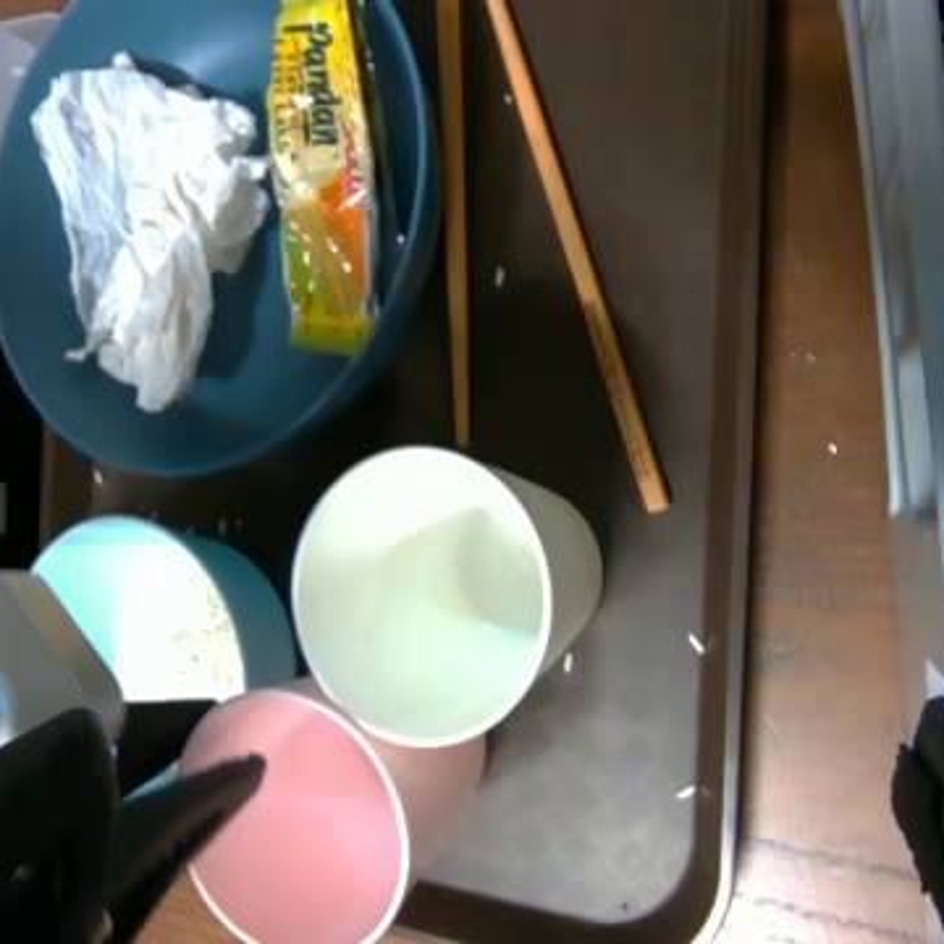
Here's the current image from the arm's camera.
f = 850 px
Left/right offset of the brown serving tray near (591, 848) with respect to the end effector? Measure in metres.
right 0.032
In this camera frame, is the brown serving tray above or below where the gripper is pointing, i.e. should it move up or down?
down
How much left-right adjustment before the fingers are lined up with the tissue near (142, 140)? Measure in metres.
left 0.143
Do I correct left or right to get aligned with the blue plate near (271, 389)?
left
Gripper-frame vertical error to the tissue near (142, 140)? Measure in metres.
up 0.050
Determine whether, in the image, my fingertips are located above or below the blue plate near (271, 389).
below
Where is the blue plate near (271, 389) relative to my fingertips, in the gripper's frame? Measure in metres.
left 0.088; down 0.038; forward 0.241
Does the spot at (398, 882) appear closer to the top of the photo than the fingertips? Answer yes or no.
no
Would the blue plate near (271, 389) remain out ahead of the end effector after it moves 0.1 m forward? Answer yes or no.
yes
